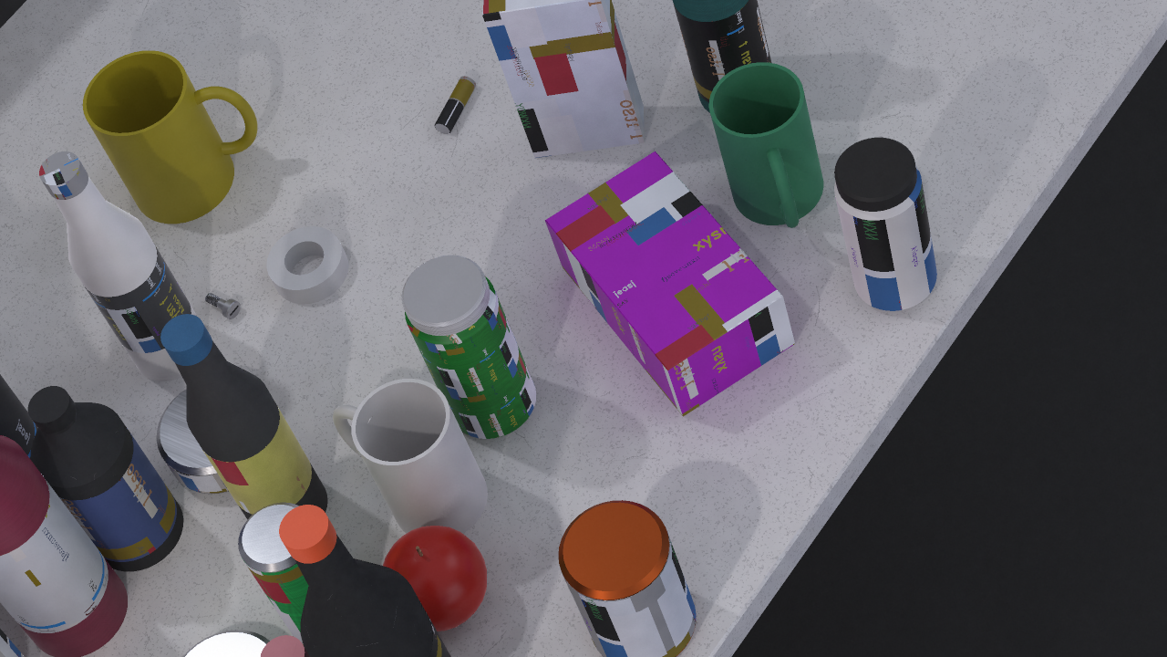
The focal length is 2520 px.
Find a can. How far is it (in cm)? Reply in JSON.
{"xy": [627, 581], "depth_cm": 162.4}
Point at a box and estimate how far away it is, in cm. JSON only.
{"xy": [671, 283], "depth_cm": 180.9}
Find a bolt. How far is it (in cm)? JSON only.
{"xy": [223, 305], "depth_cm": 194.7}
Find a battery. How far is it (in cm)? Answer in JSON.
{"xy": [455, 105], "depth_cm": 201.4}
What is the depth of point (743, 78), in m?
1.857
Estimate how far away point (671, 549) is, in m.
1.644
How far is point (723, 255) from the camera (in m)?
1.813
